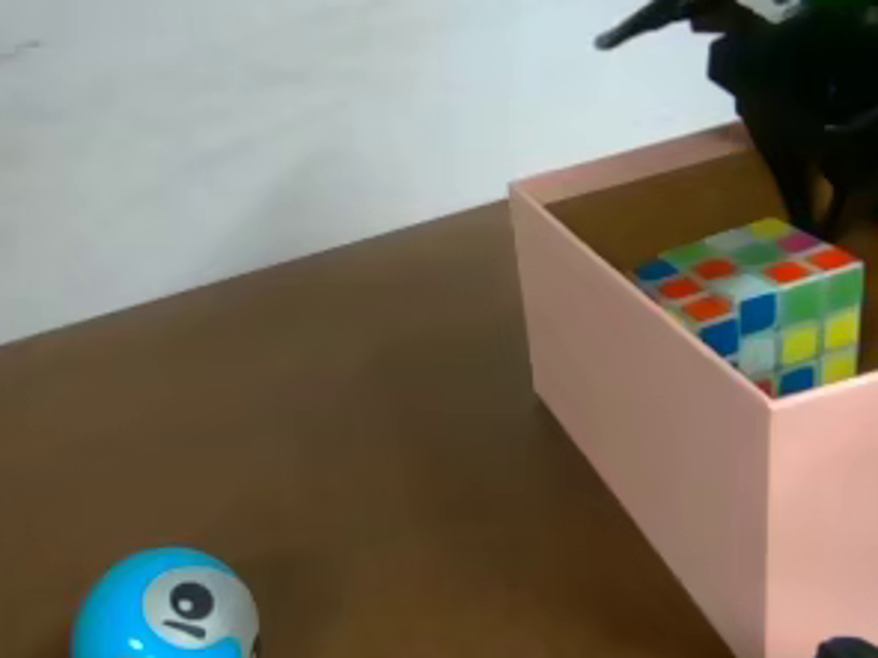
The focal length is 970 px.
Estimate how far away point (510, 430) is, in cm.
42.4
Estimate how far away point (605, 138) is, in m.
0.64
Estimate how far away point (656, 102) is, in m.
0.64
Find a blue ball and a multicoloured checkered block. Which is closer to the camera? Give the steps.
Blue ball: at (165, 620), depth: about 28.5 cm
Multicoloured checkered block: at (760, 287), depth: about 36.7 cm
Compare the depths: 28.5 < 36.7
Answer: blue ball
